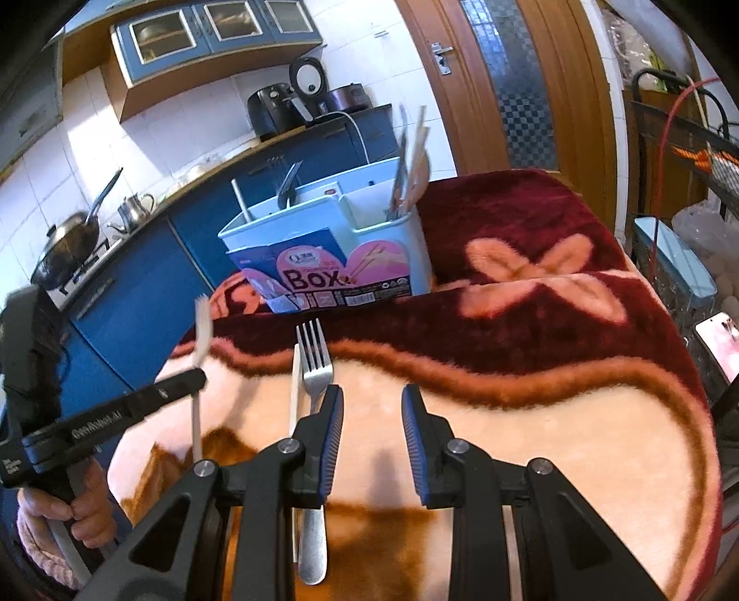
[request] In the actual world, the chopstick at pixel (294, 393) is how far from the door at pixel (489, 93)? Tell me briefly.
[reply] ~142.9 cm
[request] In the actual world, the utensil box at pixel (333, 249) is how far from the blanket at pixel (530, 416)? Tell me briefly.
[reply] ~18.0 cm
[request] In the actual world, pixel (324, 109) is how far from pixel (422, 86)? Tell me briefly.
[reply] ~50.7 cm
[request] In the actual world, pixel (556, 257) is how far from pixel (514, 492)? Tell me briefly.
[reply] ~24.9 cm
